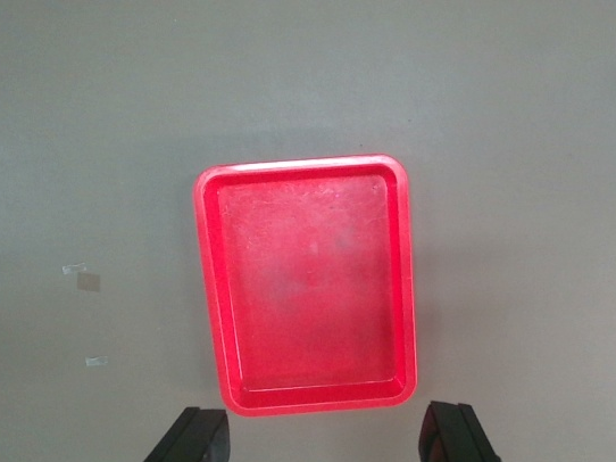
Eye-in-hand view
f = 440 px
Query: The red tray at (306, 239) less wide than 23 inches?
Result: yes
